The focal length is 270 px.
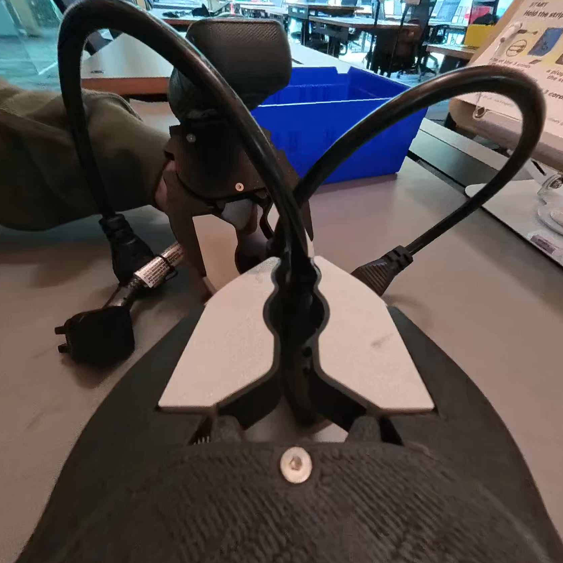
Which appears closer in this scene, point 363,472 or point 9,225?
point 363,472

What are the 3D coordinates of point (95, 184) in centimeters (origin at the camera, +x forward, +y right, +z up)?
(18.2, -11.9, 6.3)

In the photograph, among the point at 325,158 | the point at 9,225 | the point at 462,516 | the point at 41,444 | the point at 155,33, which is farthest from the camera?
the point at 9,225

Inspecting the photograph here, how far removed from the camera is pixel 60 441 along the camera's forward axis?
160 mm

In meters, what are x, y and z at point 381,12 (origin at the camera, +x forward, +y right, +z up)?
(2.858, 1.120, 2.962)

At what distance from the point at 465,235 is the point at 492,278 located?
2.72 inches

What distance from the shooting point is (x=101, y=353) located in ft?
0.591

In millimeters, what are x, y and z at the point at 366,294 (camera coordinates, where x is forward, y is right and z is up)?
(99, 32, -5)

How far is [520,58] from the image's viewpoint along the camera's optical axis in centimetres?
24.7

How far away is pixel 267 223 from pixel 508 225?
0.297 m

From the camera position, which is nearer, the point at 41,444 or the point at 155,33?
the point at 155,33

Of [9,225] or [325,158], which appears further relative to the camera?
[9,225]

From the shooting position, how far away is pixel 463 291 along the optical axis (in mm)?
236

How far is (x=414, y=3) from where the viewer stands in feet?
7.276

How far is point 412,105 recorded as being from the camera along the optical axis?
0.090 m

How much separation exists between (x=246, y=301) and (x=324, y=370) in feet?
0.127

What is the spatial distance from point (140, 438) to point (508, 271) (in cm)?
32.2

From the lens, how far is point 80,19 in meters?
0.091

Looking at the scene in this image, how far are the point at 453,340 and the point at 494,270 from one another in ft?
0.359

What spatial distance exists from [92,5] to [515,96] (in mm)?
150

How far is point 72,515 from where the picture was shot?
1.96 inches

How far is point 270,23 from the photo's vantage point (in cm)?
11.2

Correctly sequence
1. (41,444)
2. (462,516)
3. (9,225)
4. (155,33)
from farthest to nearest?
(9,225) → (41,444) → (155,33) → (462,516)
